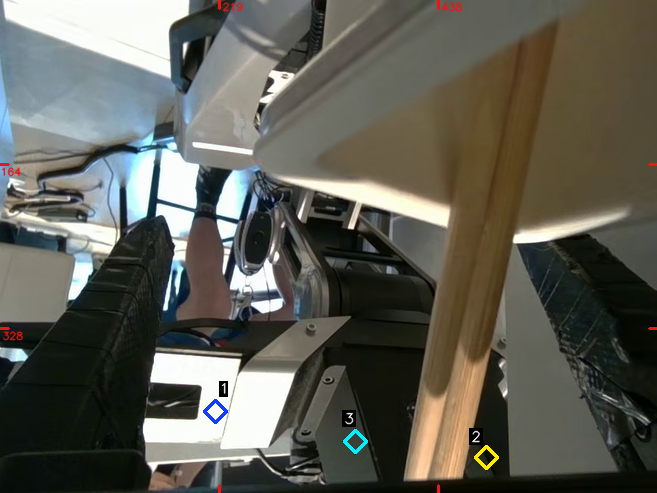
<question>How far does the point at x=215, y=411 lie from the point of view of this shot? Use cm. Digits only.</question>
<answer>42.5</answer>
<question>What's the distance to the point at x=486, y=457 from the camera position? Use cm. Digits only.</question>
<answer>36.3</answer>
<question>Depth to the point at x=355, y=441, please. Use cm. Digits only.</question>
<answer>38.3</answer>
